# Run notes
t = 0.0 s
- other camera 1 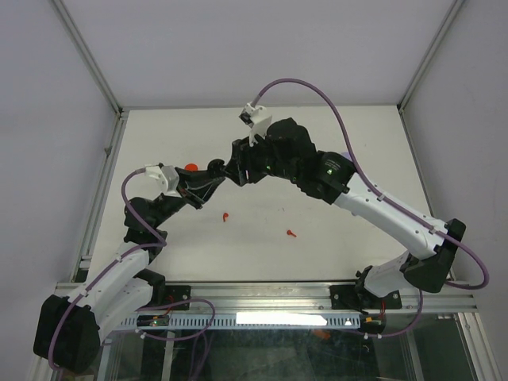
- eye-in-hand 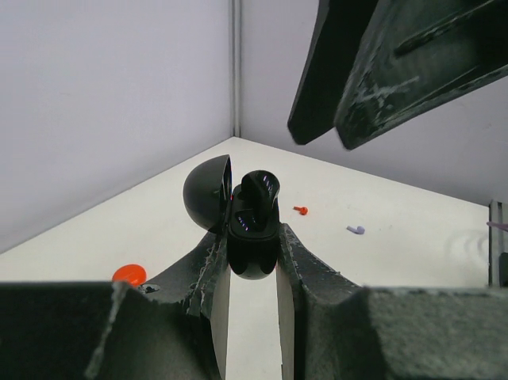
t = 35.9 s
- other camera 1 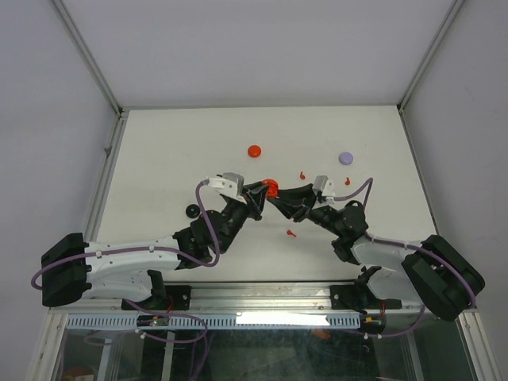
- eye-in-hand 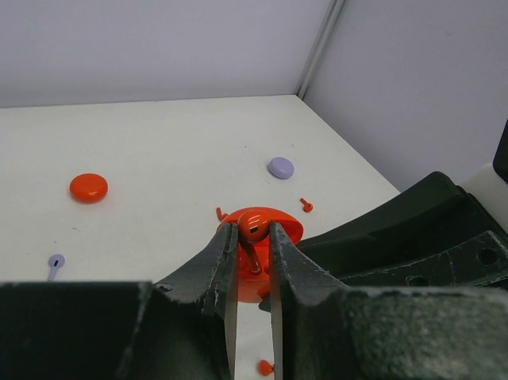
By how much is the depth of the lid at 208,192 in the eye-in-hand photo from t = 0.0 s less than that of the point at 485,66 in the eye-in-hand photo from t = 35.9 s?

43.1 centimetres

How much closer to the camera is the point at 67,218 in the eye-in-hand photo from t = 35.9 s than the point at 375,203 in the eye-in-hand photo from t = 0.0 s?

27.5 centimetres

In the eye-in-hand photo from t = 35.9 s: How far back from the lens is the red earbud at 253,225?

14.0 centimetres

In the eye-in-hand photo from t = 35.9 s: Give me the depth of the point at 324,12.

75.4 centimetres

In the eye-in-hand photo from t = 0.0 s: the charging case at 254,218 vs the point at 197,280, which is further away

the charging case at 254,218

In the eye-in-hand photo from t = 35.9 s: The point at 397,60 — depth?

67.2 centimetres

